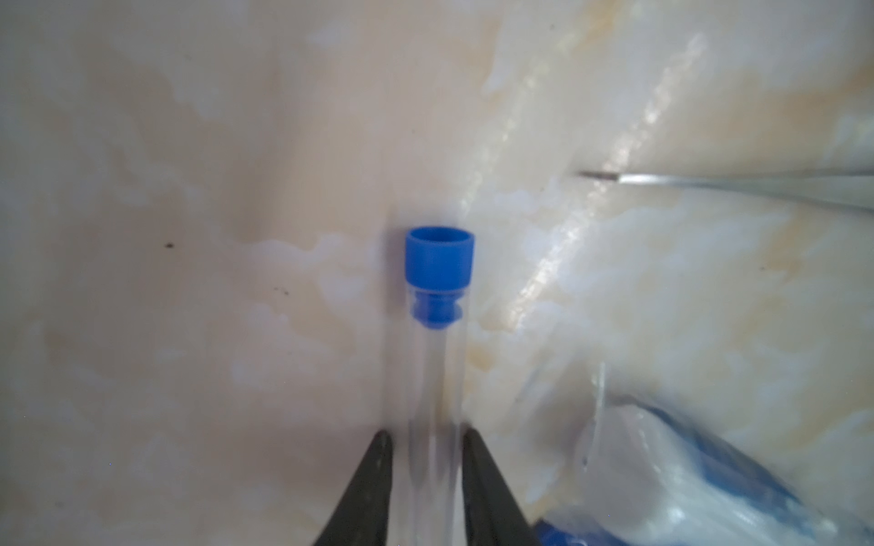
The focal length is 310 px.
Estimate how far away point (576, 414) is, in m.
0.093
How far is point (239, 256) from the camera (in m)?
0.077
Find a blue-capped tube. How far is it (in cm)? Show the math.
Pixel: (429, 448)
Opposite edges: (407, 385), (462, 387)
Apparent span = sqrt((462 - 407)**2 + (387 - 385)**2) = 55 px
True span ~ 1.6 cm
Distance = focal length * true span / apparent span = 310 * 1.6 / 55 = 9.0 cm
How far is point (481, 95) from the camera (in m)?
0.066
